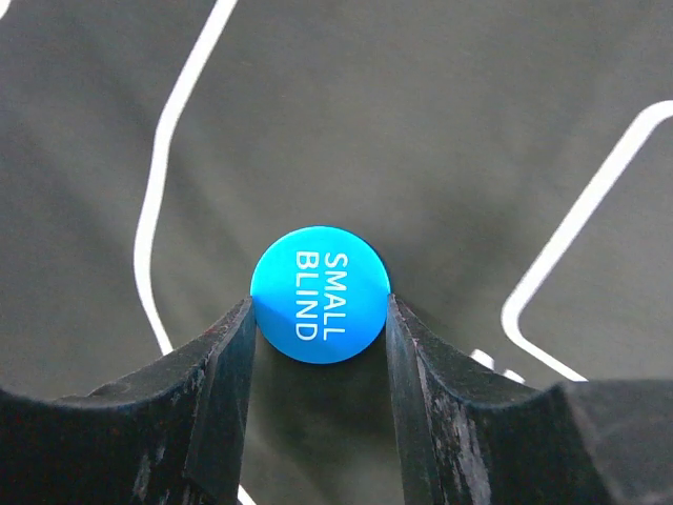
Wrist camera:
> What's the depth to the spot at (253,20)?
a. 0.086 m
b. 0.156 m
b.
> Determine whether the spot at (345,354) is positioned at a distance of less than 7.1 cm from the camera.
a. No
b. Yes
a.
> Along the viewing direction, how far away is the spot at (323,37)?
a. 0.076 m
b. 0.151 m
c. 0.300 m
b.
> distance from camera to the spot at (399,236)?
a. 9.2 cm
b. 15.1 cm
b.
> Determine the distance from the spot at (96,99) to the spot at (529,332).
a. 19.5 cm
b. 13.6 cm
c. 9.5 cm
a.
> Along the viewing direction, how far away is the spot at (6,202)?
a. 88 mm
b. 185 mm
b.
